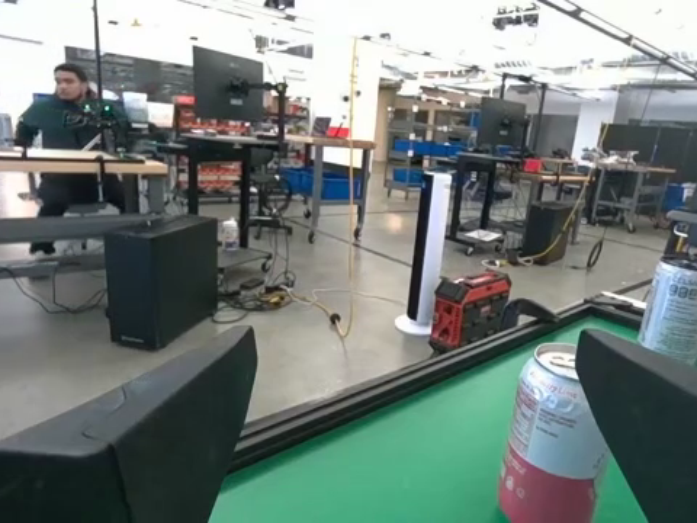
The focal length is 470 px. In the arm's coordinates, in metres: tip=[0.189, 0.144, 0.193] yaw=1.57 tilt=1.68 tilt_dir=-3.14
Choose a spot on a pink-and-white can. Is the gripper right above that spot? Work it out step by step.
Pink-and-white can: pixel (555, 435)
Going straight down, the gripper lands: below the image
Error right in the image ≈ 0.109 m
Error up in the image ≈ 0.149 m
Image right, in the arm's axes = (cos(yaw), sin(yaw)) = (cos(1.57), sin(1.57)) = (0.001, 1.000)
Image up, in the arm's axes = (-sin(yaw), cos(yaw)) = (-1.000, 0.001)
Move = error right * image right + error up * image up = 0.109 * (0.001, 1.000) + 0.149 * (-1.000, 0.001) = (-0.149, 0.109) m
Goal = tip + move = (0.189, 0.144) + (-0.149, 0.109) = (0.040, 0.253) m
Length of the move = sqrt((-0.149)^2 + 0.109^2) = 0.185 m
Lined up (within 0.02 m)? 0.185 >= 0.02, so no
